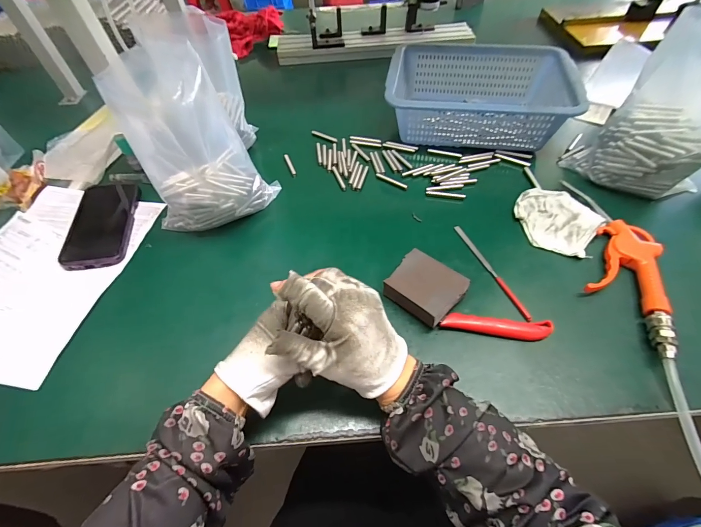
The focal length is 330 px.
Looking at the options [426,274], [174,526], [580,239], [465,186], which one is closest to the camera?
[174,526]

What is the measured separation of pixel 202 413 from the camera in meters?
0.259

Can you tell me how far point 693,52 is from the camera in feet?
1.197

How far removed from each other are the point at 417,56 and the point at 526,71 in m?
0.212

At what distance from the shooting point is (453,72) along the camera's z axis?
26.24 inches

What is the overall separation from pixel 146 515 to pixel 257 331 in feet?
0.471

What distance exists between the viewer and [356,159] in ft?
1.876

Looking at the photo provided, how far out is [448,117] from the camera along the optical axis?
0.617 meters

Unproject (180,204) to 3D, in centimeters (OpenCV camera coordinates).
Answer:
(-23.5, -8.1, 45.2)

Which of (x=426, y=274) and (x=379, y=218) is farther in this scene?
(x=379, y=218)

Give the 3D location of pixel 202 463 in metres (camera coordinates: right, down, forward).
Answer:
(-0.111, 0.150, 0.245)

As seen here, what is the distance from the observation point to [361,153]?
58.6 centimetres

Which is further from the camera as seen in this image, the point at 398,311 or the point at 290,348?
the point at 398,311

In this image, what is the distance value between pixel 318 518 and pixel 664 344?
1.606ft

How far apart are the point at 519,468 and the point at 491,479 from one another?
0.077ft

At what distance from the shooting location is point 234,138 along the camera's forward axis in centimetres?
43.5

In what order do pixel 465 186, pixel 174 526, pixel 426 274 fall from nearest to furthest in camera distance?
pixel 174 526
pixel 426 274
pixel 465 186

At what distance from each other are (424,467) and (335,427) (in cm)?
9.2

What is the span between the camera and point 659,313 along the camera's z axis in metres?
0.360

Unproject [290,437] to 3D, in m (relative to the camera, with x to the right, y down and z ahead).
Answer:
(-0.058, 0.169, 0.318)

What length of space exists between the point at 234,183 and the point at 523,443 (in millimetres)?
440

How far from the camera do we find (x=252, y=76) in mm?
853
